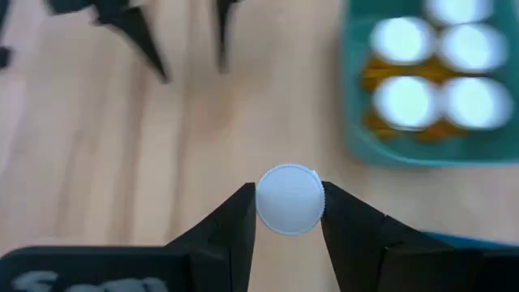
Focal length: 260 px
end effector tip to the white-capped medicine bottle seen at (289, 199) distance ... 0.014 m
